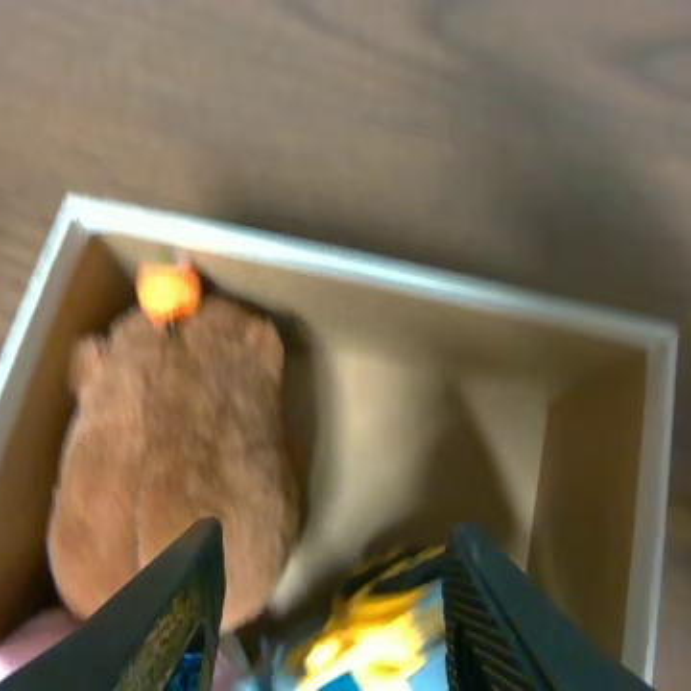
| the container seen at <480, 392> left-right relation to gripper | Right |
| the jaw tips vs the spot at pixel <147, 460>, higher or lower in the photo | Lower |
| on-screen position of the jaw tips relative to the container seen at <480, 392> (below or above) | Below |
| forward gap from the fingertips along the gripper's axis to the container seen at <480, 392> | 7 inches |
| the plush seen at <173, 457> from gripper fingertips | 4 inches |
